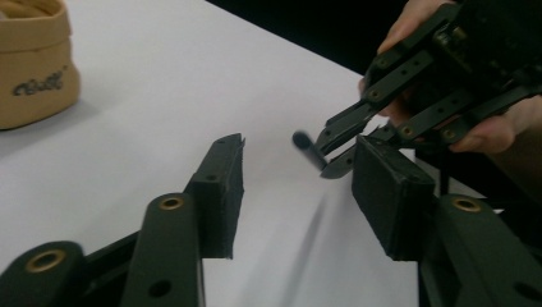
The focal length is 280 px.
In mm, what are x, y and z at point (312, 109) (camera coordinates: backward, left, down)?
(-358, -53, -57)

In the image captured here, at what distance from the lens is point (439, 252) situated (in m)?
0.066

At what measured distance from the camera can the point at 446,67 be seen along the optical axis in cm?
15.9

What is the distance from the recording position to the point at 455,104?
151mm

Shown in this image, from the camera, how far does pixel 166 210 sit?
0.069m

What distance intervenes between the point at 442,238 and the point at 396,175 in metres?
0.018

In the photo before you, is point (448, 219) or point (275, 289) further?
point (275, 289)

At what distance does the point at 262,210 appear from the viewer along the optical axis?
219 millimetres

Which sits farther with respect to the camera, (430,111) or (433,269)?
(430,111)

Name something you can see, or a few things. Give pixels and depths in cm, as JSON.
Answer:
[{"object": "tan cup", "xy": [31, 70], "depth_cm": 18.5}]

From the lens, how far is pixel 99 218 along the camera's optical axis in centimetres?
17.5

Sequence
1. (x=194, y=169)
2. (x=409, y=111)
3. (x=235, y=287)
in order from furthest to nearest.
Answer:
(x=194, y=169), (x=409, y=111), (x=235, y=287)

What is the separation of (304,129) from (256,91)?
0.081m

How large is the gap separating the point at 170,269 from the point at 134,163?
0.184 metres

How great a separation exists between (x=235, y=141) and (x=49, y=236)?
13.7 cm

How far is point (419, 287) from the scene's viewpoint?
213mm

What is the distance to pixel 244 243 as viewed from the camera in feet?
0.635

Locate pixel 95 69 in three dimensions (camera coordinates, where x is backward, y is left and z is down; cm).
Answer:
(-28.0, 17.9, -8.5)
